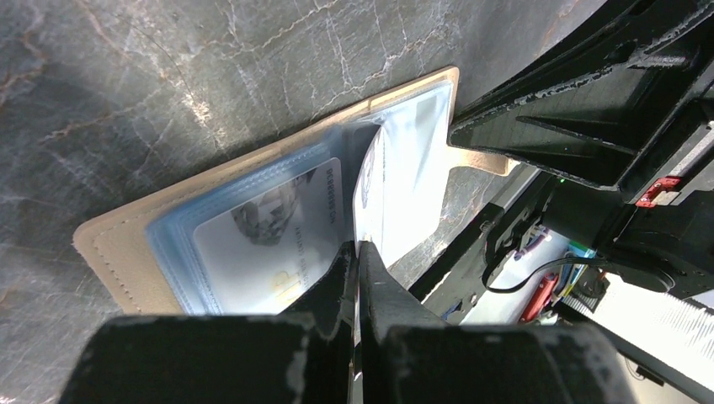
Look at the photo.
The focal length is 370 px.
Say which is nearer to the lens: pixel (428, 119) or pixel (308, 93).
Going with pixel (308, 93).
checking depth order, pixel (624, 48) or pixel (569, 134) nearer the camera?
Pixel (624, 48) is nearer.
Which one's nearer, pixel (459, 37) or pixel (68, 353)?
Pixel (68, 353) is the nearer one.
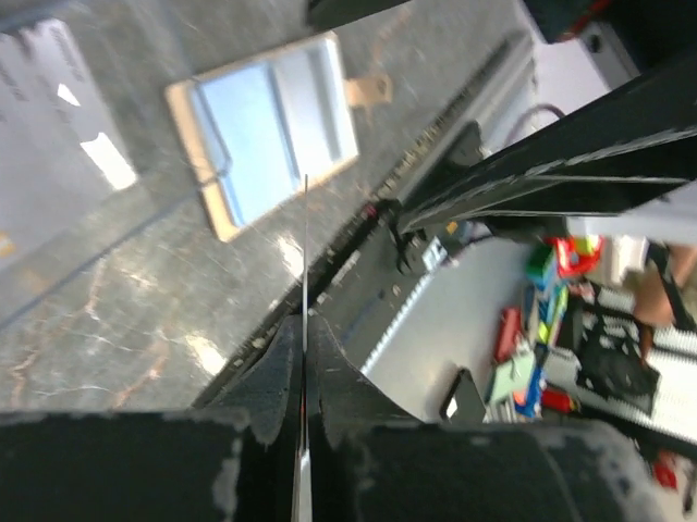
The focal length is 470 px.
Say which is nearer to the lens: pixel (57, 370) or pixel (615, 102).
Going with pixel (615, 102).
checking depth order, pixel (129, 371) or pixel (414, 284) nearer the camera?
Pixel (129, 371) is nearer.
Which one's nearer, pixel (196, 35) or pixel (19, 184)?
Pixel (19, 184) is the nearer one.
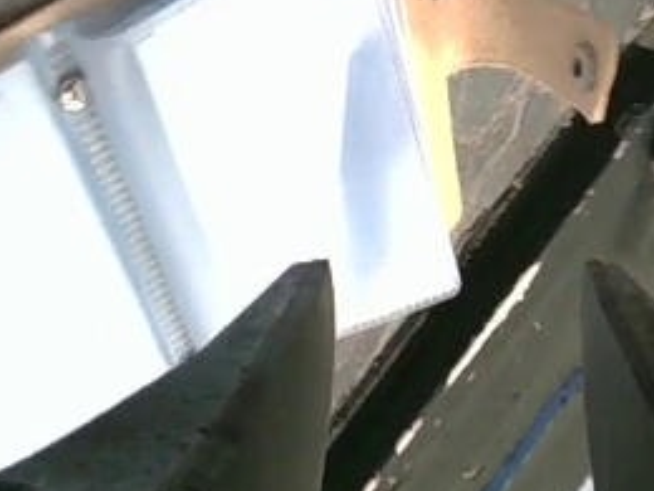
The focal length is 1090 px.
Say which is nearer to the lens: pixel (303, 464) or pixel (587, 144).
Going with pixel (303, 464).
checking depth order, pixel (630, 300) or pixel (46, 290) nearer the camera?
Pixel (630, 300) is nearer.
Which one's nearer, pixel (99, 3) or pixel (466, 368)?
Pixel (99, 3) is the nearer one.
